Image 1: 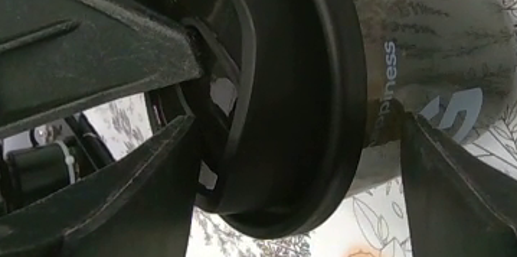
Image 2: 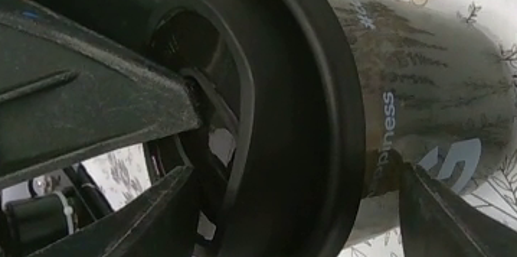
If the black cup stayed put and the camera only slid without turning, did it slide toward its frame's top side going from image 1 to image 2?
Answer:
yes
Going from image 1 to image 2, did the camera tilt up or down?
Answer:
up
